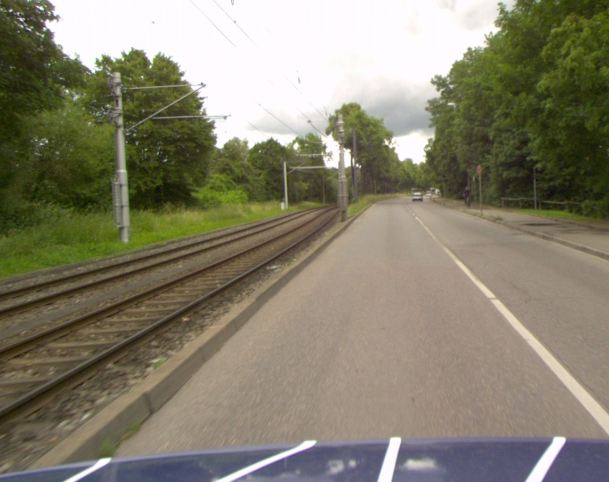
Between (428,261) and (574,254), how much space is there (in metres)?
3.79

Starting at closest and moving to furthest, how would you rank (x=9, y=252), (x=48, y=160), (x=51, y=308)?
(x=51, y=308), (x=9, y=252), (x=48, y=160)

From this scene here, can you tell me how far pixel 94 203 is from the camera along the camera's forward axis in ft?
103

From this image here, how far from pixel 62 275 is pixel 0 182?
355 inches

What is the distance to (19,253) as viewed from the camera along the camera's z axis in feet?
55.1

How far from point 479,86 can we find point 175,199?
27.5 m

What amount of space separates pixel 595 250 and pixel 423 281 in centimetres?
546

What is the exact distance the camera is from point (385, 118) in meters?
70.9

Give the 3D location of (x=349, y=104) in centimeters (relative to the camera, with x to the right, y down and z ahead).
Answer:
(790, -2211, 7721)

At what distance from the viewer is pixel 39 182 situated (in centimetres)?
2865

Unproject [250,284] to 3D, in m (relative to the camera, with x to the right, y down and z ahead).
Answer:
(-1.04, 0.92, 11.25)

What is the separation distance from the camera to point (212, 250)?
65.9 ft

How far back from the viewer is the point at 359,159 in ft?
244

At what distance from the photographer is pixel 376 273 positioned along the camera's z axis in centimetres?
1016

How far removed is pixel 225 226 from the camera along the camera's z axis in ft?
112

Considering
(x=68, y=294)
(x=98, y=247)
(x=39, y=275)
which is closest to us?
(x=68, y=294)

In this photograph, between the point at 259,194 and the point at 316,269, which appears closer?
the point at 316,269

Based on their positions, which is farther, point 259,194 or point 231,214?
point 259,194

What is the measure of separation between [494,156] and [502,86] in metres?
20.7

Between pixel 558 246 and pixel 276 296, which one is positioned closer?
pixel 276 296

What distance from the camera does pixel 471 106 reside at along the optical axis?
40.8 m

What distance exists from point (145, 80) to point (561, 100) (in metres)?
30.6

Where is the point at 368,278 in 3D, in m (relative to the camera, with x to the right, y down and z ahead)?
(1.32, 0.72, 9.41)
